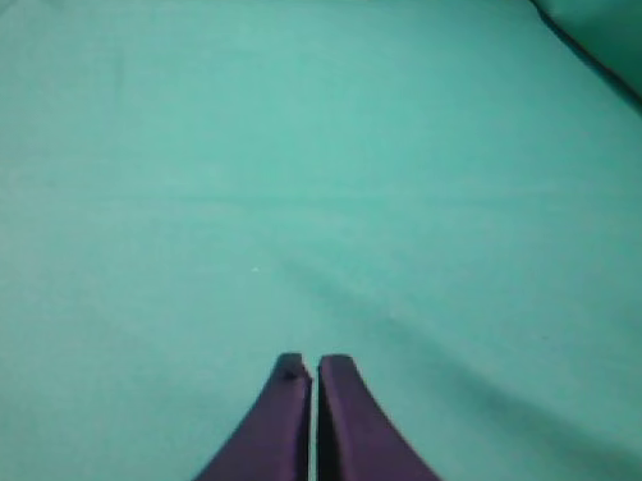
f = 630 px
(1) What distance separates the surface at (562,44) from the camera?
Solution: 0.534 m
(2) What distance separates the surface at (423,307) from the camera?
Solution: 0.303 m
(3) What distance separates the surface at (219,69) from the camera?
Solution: 0.481 m
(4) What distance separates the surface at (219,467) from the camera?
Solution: 0.078 m
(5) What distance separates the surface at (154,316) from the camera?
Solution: 0.292 m
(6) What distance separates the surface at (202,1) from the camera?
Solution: 0.584 m
